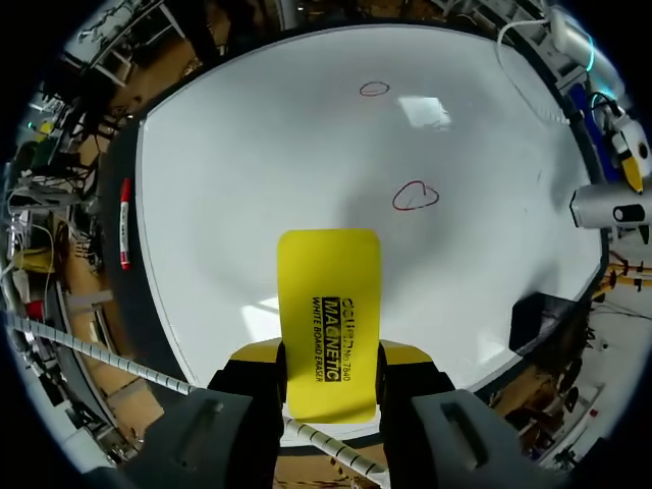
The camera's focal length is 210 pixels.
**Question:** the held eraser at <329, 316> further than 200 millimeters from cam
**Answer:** Nope

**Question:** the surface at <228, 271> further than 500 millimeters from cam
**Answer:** Nope

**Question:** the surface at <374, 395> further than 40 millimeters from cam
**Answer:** Yep

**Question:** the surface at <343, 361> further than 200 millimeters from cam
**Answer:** Nope

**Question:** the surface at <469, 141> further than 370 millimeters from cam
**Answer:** Nope

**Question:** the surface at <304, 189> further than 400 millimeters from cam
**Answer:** Nope

